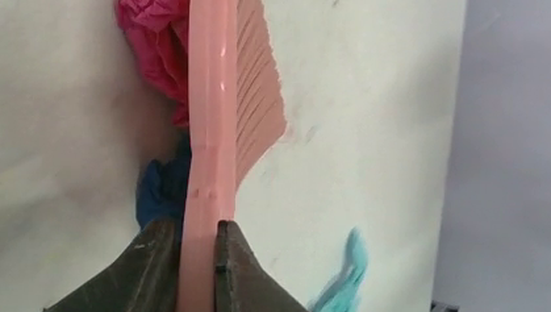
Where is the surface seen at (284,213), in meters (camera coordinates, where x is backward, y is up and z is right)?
(-0.294, -0.030, 0.004)

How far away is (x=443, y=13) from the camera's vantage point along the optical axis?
43.6 cm

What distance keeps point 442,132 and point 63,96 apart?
1.204ft

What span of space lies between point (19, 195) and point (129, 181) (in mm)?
44

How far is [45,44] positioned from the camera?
163mm

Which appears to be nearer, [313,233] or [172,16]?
[172,16]

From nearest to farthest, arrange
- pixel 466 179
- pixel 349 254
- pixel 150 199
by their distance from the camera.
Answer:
pixel 150 199, pixel 349 254, pixel 466 179

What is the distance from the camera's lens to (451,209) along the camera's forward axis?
0.568 metres

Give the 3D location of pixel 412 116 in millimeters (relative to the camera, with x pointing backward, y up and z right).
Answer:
(-417, 28, 96)

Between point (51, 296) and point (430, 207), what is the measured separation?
36.7cm

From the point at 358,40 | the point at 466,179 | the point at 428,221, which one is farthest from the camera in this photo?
the point at 466,179

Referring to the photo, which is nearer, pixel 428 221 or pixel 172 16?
pixel 172 16

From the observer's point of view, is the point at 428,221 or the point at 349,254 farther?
the point at 428,221

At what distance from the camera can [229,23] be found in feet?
0.506

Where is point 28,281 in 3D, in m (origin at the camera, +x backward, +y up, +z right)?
(-0.171, -0.039, -0.078)

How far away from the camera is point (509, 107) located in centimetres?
52.0

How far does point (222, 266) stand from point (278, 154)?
0.572 ft

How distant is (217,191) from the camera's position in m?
0.143

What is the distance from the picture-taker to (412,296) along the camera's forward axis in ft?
1.602

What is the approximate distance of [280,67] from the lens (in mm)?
269

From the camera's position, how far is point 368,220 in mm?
384

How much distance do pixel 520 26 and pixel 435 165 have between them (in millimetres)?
140
